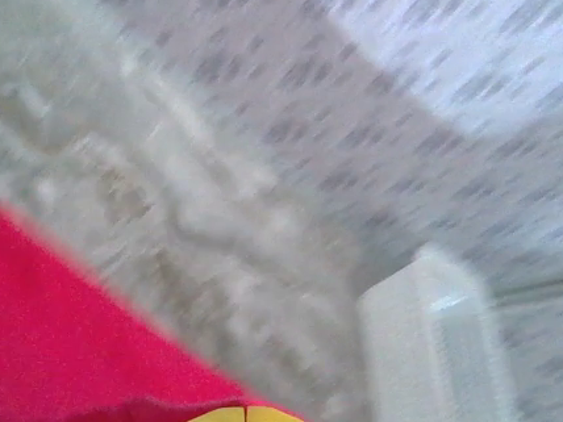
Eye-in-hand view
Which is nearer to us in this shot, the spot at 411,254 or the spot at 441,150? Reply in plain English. The nearer to the camera, of the spot at 411,254 and the spot at 441,150, is the spot at 441,150.
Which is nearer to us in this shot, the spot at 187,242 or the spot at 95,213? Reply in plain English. The nearer to the camera, of the spot at 187,242 and the spot at 95,213, is the spot at 95,213.
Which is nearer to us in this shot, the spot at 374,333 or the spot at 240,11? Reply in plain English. The nearer to the camera, of the spot at 374,333 and the spot at 240,11, is the spot at 240,11.
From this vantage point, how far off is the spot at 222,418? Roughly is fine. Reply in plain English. The spot at 222,418 sits 8 centimeters from the camera.
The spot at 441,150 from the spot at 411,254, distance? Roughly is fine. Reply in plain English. distance from the spot at 441,150 to the spot at 411,254 is roughly 25 centimeters
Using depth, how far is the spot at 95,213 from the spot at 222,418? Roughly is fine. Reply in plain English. A string stretched from the spot at 95,213 to the spot at 222,418 would measure 32 centimeters.
